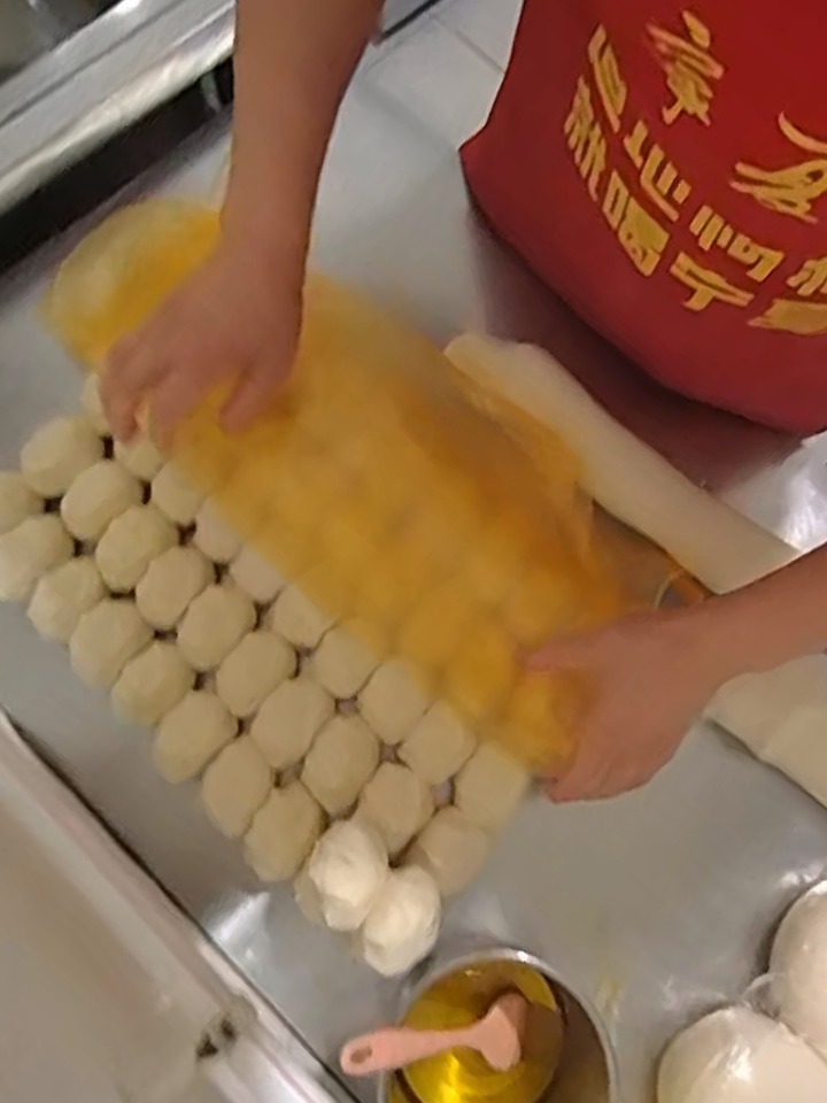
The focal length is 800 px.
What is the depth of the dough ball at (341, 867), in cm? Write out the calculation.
Opposite edges: (372, 827), (318, 923)
True size across the view ~ 7.1 cm
Size in pixels = sqrt((372 - 318)**2 + (923 - 827)**2) = 110 px
Distance from the camera = focal length * true size / size in pixels = 800 * 7.1 / 110 = 51.6 cm
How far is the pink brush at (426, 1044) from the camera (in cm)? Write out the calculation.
Opposite edges: (341, 1069), (526, 1018)
True size across the view ~ 11.7 cm
Size in pixels = sqrt((526 - 341)**2 + (1069 - 1018)**2) = 192 px
Distance from the camera = focal length * true size / size in pixels = 800 * 11.7 / 192 = 48.8 cm
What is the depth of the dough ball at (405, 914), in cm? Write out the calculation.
Opposite edges: (431, 876), (377, 972)
True size across the view ~ 7.0 cm
Size in pixels = sqrt((431 - 377)**2 + (972 - 876)**2) = 110 px
Distance from the camera = focal length * true size / size in pixels = 800 * 7.0 / 110 = 50.9 cm
